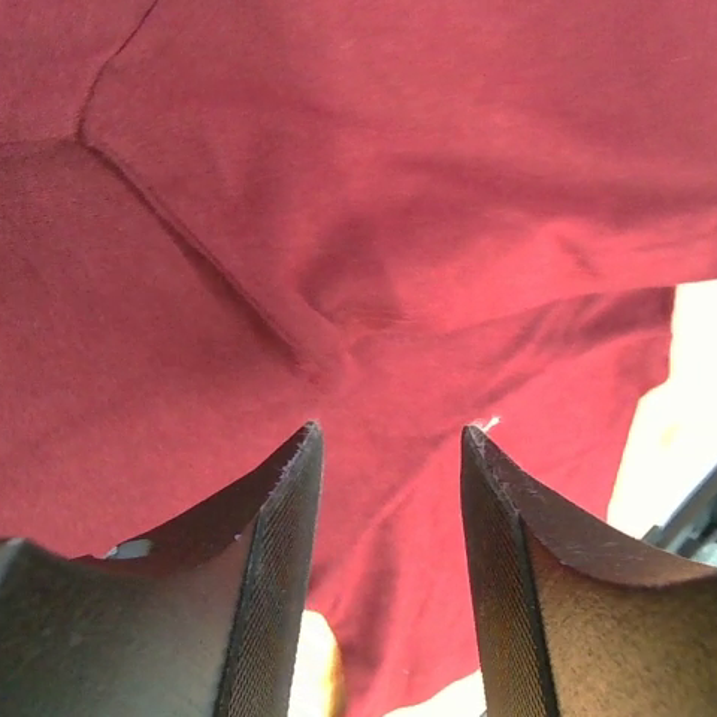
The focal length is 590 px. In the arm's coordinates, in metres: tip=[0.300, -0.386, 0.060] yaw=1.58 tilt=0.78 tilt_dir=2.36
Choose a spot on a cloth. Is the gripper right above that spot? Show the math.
Cloth: pixel (206, 224)
Where the gripper would land: (307, 387)
Gap right in the picture ≈ -0.028 m
Gap up in the picture ≈ 0.052 m
Picture right, in the arm's axes = (cos(yaw), sin(yaw)) = (cos(1.58), sin(1.58)) = (-0.009, 1.000)
Picture up, in the arm's axes = (-sin(yaw), cos(yaw)) = (-1.000, -0.009)
Move = gap right × picture right + gap up × picture up = -0.028 × (-0.009, 1.000) + 0.052 × (-1.000, -0.009) = (-0.052, -0.028) m
New position = tip + move = (0.300, -0.386) + (-0.052, -0.028) = (0.248, -0.414) m
Distance to move = √((-0.052)² + (-0.028)²) = 0.059 m
Lined up (within 0.02 m)? 0.059 ≥ 0.02, so no
